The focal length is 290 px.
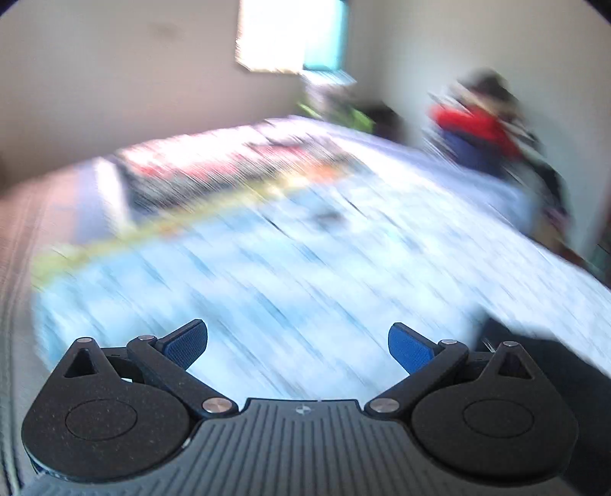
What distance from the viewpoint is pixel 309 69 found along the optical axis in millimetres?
2148

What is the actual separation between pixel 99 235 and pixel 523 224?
1437 millimetres

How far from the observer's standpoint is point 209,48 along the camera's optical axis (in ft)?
5.039

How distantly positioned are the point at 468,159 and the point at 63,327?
212.7cm

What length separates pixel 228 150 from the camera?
44.29 inches

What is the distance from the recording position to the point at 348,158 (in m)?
1.059

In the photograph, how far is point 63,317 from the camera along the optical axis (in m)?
0.322

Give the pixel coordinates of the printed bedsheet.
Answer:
[306, 275]

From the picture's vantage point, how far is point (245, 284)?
0.431m

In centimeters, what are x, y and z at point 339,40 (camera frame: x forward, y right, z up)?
(215.0, 34.9, 206.4)

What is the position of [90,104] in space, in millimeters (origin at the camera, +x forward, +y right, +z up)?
(1242, -1355, 965)

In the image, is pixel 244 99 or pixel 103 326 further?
pixel 244 99

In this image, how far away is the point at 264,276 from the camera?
453 mm

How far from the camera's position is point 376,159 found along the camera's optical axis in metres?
1.189

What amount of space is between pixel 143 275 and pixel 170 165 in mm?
672

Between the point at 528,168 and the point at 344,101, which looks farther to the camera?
the point at 344,101

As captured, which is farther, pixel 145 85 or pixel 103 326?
pixel 145 85

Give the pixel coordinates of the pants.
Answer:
(542, 355)

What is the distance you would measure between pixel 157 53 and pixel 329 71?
1.585 meters
